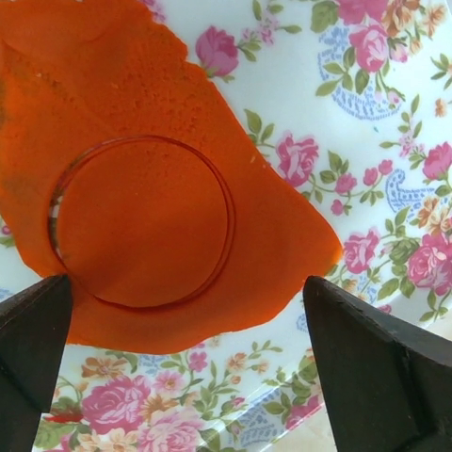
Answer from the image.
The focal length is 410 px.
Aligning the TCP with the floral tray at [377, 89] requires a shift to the right.
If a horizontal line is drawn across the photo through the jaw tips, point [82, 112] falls above it.
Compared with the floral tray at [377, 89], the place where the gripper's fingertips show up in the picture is lower.
